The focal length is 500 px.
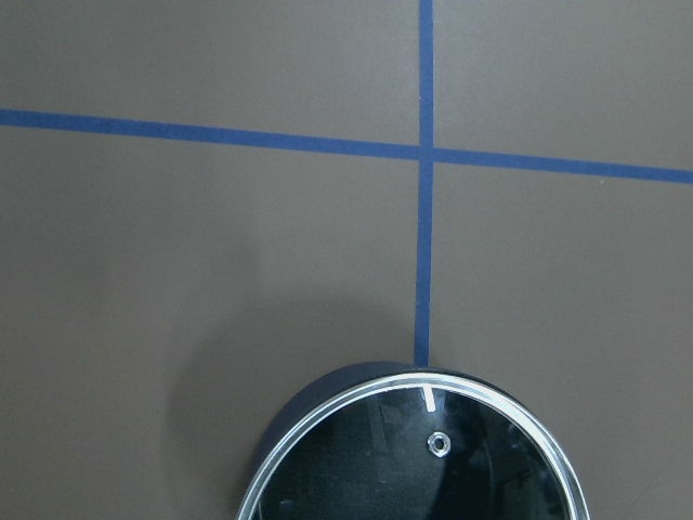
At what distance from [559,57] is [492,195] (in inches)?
4.58

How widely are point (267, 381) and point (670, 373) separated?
286mm

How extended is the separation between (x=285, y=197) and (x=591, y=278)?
221mm

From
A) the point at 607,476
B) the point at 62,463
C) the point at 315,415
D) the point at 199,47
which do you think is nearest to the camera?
the point at 315,415

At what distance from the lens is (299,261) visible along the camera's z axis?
1.048 feet

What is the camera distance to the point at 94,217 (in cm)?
30.0

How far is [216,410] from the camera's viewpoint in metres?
0.30

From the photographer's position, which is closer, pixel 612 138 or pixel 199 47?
pixel 199 47

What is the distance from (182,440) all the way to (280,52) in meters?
0.25

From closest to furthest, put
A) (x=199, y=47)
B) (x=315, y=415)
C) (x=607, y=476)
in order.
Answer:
(x=315, y=415), (x=199, y=47), (x=607, y=476)

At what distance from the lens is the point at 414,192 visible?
1.104 feet

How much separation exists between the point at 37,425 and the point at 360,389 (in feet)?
0.62

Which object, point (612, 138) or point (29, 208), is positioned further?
point (612, 138)

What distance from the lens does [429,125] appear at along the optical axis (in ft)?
1.12

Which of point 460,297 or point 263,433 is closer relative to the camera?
point 263,433

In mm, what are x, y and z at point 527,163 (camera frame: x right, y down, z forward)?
(127, -70, 353)

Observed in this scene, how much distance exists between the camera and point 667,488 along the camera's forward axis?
1.158ft

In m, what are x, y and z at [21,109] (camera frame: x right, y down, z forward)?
(-0.193, -0.090, 0.296)

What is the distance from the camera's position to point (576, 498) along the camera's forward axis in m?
0.27

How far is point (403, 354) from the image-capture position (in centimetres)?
32.7

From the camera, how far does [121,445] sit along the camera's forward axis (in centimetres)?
29.3

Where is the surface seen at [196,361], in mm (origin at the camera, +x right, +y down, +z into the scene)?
(-91, 60, 304)

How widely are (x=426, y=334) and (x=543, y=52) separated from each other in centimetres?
21.9
